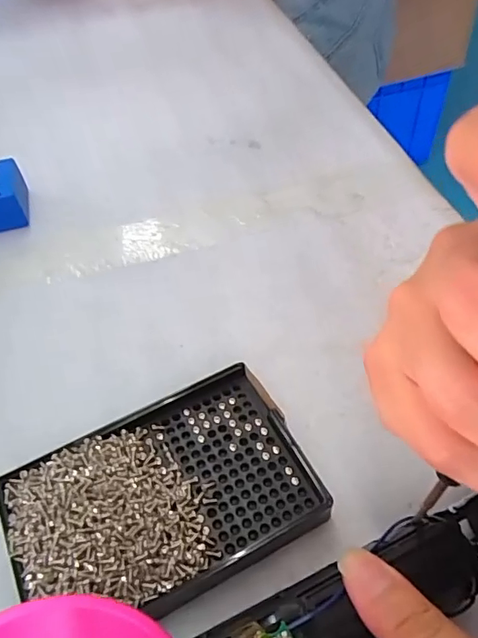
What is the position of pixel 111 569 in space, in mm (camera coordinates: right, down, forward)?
(-54, 106, 198)

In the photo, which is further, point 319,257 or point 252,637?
point 319,257

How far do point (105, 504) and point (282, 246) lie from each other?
21.2 centimetres

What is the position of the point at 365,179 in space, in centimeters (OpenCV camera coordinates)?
(9.8, -10.7, 39.1)

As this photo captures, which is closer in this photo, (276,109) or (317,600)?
(317,600)

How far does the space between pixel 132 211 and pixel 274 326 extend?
0.154 metres

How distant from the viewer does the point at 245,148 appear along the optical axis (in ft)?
1.376

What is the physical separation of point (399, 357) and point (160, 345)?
0.178 metres

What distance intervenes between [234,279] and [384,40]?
589mm

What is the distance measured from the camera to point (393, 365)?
15.5 centimetres

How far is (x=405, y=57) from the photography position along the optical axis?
3.715 feet

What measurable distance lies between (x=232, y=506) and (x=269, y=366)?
9.1 centimetres

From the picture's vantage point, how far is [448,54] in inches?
47.19

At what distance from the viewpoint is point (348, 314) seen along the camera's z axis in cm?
30.9

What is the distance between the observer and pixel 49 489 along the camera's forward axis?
0.722 feet

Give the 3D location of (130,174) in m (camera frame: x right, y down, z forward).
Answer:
(-0.089, -0.116, 0.409)

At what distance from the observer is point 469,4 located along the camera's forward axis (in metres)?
1.109

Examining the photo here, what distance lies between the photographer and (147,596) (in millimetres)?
194

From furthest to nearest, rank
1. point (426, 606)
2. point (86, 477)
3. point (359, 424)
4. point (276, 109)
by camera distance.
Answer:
point (276, 109) > point (359, 424) > point (86, 477) > point (426, 606)

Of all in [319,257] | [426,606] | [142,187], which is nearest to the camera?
[426,606]

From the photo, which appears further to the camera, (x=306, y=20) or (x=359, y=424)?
(x=306, y=20)

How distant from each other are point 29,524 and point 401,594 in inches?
6.22

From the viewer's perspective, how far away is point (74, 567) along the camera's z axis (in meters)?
0.198
